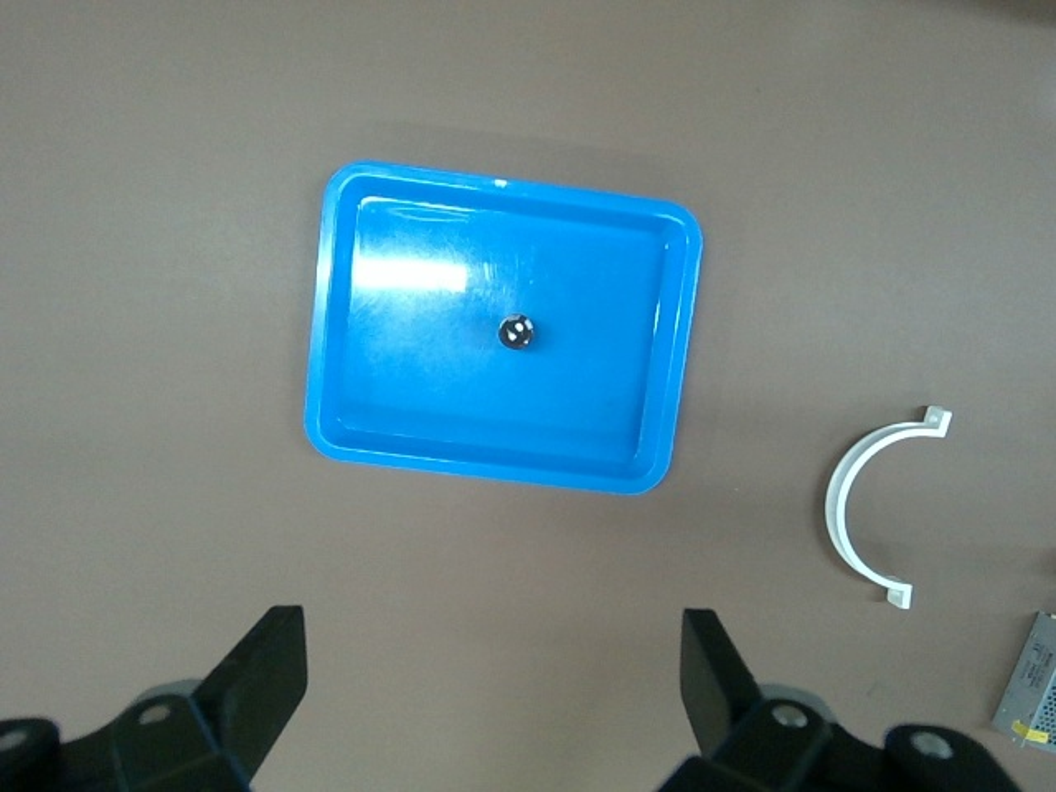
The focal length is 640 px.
**Question:** Which side should I shove the white C-shaped bracket from, left or right, so it slides out of the frame across the closer side edge?
**Answer:** left

**Question:** From the middle of the image, which direction, right or left, should a sideways sweep go so that it reaches the border having never met the white C-shaped bracket?
**Answer:** left

